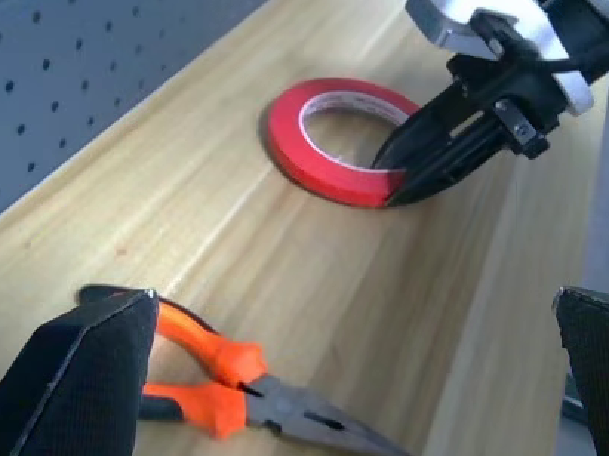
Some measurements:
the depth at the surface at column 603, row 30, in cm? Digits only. 30.5
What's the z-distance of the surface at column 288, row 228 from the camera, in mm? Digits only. 322
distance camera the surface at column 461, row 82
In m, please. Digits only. 0.319
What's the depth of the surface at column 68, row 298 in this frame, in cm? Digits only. 27.0
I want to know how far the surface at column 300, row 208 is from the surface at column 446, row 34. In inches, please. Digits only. 4.7
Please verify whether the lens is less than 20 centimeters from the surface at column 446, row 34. no
